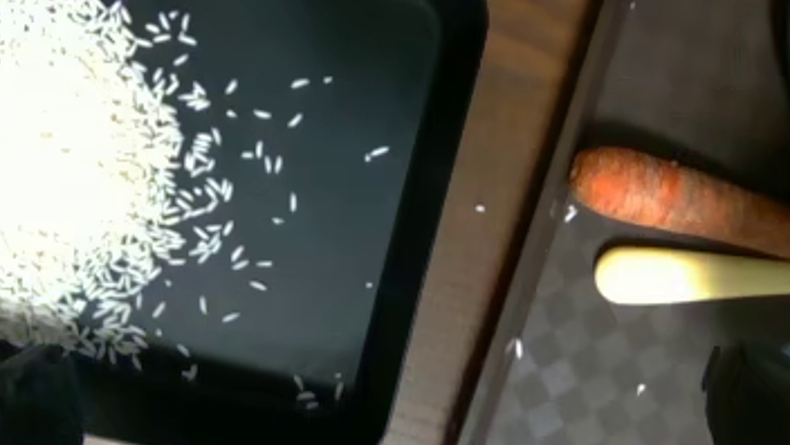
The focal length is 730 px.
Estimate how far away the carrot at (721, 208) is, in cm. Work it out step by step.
True size ≈ 2.1 cm
Endpoints: (713, 238), (729, 184)
Size in the image = sqrt((729 - 713)^2 + (238 - 184)^2) = 56 px
Distance from the camera = focal length * true size / size in the image = 730 * 2.1 / 56 = 27.4 cm
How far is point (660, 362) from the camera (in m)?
0.295
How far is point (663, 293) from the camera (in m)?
0.289
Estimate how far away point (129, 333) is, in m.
0.275
